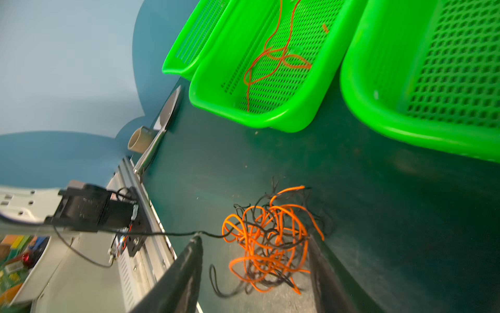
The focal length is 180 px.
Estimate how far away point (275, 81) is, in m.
0.352
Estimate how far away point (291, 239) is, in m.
0.224
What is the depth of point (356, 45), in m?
0.161
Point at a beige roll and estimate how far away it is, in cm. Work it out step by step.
Pixel: (140, 139)
Opposite edges: (133, 151), (148, 128)
Span in pixels = sqrt((148 - 133)^2 + (151 - 128)^2) = 27 px
Actual span ≈ 8.3 cm
Depth = focal length * actual span / span in pixels = 180 * 8.3 / 27 = 55.3 cm
